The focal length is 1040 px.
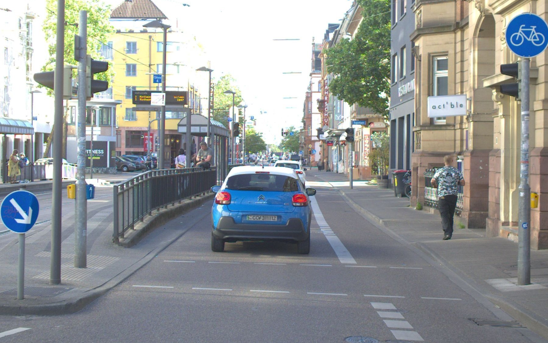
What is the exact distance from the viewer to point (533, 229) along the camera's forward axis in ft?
62.4

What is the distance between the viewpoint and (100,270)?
1296 cm

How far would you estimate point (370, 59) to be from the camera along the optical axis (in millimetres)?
63221

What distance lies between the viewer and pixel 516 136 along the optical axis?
2077 cm

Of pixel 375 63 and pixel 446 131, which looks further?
pixel 375 63

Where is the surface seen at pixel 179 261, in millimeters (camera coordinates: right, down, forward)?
(-1360, 1286, 15013)

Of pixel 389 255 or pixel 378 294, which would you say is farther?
pixel 389 255

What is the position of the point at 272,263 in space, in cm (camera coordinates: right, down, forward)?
(-2, 133, 1533)

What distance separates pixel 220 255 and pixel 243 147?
37.3 meters

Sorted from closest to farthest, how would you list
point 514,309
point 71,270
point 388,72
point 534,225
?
point 514,309 < point 71,270 < point 534,225 < point 388,72

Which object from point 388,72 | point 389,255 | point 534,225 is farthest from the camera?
point 388,72

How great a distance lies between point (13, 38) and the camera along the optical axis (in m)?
75.2

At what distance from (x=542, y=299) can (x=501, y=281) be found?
2.64m

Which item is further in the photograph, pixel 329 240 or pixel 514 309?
pixel 329 240

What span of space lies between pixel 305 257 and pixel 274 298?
17.8 ft

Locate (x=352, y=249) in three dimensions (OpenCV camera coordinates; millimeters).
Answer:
(1359, 1340, 18138)

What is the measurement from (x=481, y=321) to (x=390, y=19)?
53.1 m

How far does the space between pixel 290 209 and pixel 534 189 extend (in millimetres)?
6079

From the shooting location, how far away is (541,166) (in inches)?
738

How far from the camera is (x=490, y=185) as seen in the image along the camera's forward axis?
966 inches

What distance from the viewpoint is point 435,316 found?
10.2 meters

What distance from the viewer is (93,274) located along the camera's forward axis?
40.8 feet

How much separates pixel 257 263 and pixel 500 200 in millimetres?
8744
